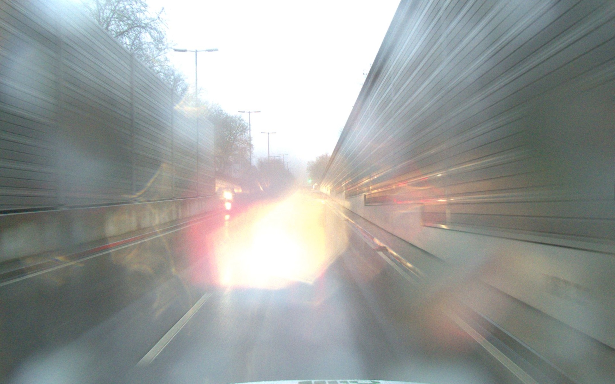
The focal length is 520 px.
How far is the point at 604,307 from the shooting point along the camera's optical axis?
15.5 feet

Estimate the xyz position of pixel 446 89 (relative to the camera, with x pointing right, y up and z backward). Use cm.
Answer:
(261, 184, -1008)

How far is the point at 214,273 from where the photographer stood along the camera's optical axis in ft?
30.8

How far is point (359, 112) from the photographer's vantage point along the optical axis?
26735 millimetres

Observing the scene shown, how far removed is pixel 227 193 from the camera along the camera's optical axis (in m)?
50.9

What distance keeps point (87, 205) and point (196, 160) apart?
525 inches

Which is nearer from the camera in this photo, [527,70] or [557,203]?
[557,203]

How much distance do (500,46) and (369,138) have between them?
15.4m

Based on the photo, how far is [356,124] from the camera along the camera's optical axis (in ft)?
94.3

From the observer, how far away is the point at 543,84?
6.00 meters

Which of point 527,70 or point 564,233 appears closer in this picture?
point 564,233

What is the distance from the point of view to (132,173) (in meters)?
16.6

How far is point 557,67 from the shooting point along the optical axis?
5670 mm

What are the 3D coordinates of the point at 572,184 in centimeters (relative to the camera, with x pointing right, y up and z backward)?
(268, 4, -533)

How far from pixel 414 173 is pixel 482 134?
5.18 m

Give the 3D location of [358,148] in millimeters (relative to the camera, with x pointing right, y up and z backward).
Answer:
(2441, 2018, -27336)

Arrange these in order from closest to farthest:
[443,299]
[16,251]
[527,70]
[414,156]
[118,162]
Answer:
[527,70]
[443,299]
[16,251]
[414,156]
[118,162]

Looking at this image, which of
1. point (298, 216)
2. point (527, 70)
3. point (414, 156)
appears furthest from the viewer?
point (298, 216)

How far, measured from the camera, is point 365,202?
24.3 meters

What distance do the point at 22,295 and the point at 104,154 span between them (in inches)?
206

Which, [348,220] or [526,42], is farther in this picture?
[348,220]

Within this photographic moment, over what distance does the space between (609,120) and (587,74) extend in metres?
0.59

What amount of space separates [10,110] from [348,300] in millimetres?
7332
